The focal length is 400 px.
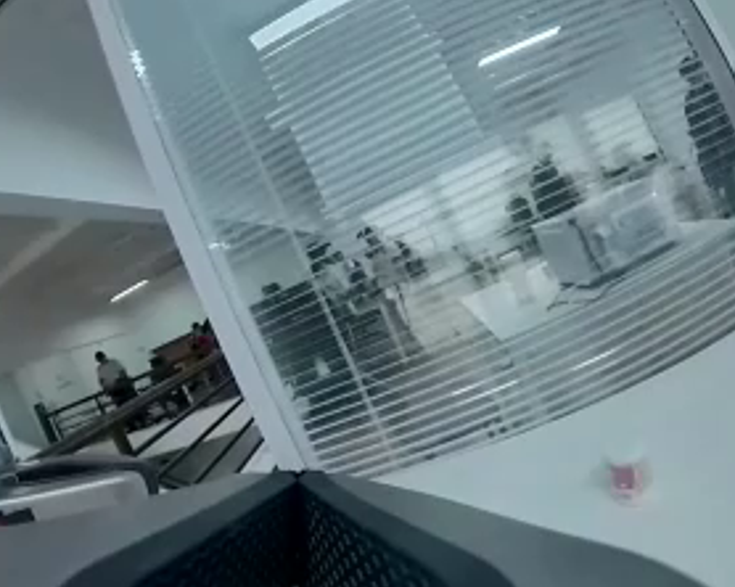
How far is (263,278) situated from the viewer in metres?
0.705

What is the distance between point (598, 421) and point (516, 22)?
672 millimetres

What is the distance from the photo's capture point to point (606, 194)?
623 mm

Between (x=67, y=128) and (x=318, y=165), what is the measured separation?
1.581m

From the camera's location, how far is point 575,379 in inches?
25.87

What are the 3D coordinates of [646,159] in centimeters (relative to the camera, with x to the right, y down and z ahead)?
(48.0, -22.0, 60.5)

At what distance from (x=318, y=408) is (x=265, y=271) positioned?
0.273 metres

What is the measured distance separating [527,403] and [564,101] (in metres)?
0.512

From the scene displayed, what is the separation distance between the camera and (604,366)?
64.6 centimetres

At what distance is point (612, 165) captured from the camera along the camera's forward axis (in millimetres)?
616

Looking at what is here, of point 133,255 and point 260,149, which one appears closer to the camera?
point 260,149

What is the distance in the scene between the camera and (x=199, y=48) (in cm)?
65.5

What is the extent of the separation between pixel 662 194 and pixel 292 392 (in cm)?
74.1

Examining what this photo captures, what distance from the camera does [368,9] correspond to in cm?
62.5

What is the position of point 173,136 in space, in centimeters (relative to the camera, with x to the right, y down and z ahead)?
(-36.9, -30.6, 67.8)

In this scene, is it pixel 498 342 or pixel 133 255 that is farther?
pixel 133 255

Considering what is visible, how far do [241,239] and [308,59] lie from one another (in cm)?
35.0

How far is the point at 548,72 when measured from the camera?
0.609 metres

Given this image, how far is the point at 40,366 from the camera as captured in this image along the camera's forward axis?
8.636 feet

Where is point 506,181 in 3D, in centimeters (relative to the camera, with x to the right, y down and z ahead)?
(23.3, -18.4, 64.4)

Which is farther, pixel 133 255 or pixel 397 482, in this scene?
pixel 133 255
